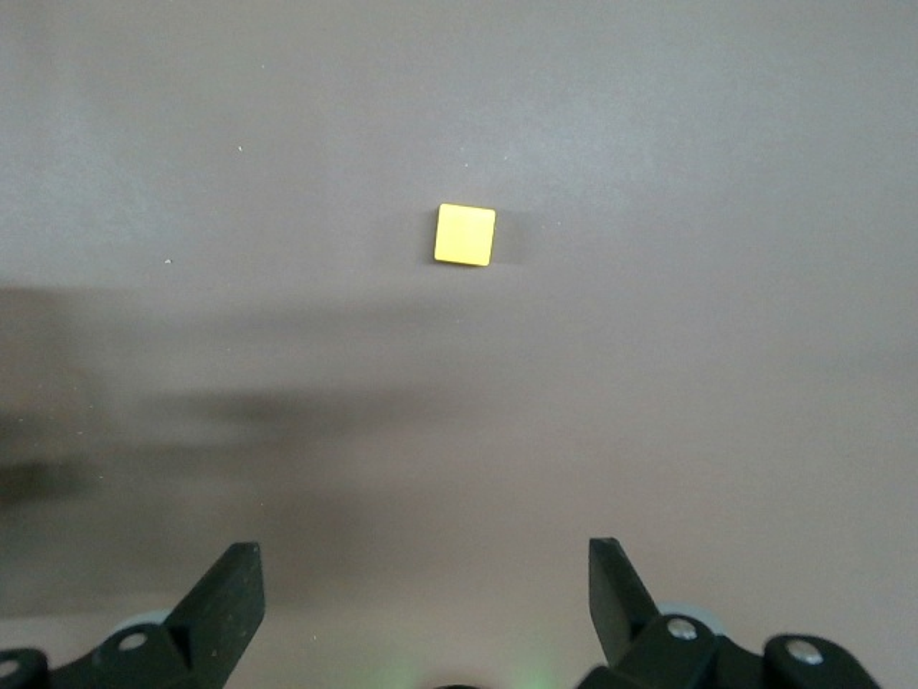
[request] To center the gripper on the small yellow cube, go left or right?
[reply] My answer: right.
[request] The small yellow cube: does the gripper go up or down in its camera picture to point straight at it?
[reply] Looks like up.
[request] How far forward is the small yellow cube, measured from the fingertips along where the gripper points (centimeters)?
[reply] Still 36.4 centimetres.
